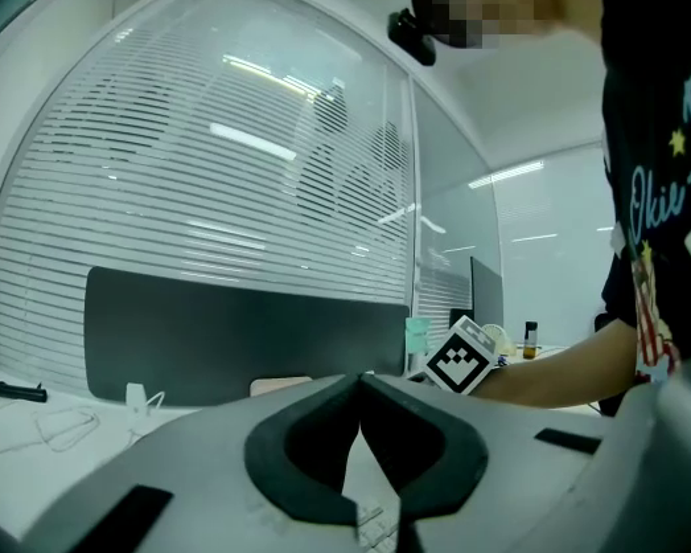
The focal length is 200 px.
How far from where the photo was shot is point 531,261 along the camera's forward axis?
124.7cm

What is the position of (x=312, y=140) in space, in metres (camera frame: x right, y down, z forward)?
(-0.102, -0.414, 0.541)

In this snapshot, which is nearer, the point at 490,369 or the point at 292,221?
the point at 490,369

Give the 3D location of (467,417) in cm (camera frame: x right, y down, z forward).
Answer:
(4.4, 5.1, 5.6)

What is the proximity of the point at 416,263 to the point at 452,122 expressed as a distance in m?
1.295

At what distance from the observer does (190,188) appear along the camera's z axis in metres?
0.361

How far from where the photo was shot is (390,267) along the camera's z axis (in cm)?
67.7

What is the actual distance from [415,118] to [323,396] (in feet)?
3.905

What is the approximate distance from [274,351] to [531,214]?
2037mm

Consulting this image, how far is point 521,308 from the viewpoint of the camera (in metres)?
1.262

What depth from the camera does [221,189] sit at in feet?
1.312

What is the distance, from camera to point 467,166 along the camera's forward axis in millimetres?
1185

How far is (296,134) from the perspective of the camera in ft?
1.686

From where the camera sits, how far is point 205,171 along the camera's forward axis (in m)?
0.378

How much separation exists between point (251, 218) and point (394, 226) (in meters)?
0.479

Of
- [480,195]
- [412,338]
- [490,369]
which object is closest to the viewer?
[490,369]

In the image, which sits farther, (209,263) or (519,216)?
(519,216)

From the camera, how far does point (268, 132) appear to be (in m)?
0.468

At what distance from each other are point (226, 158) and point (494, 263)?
68.37 inches

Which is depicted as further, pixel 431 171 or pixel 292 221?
pixel 431 171

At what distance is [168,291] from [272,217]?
28.2cm

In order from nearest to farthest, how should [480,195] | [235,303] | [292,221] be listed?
[235,303], [292,221], [480,195]

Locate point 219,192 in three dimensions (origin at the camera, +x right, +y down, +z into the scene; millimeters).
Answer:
(-287, -193, 398)
